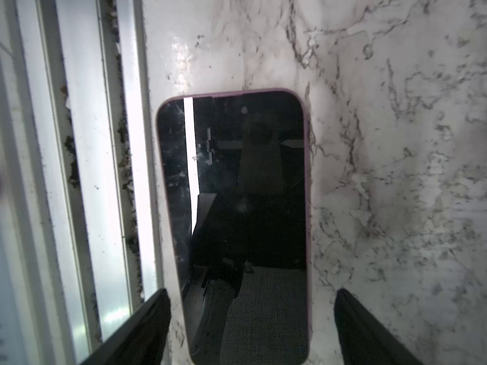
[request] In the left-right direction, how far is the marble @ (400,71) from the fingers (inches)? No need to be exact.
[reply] 3 in right
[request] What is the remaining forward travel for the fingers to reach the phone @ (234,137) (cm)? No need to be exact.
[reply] about 4 cm
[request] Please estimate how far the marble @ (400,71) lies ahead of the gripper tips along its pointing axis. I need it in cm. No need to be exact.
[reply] about 5 cm
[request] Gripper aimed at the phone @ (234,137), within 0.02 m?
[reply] no
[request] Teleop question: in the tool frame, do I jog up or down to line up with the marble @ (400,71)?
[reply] up
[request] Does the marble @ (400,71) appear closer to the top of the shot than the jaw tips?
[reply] yes
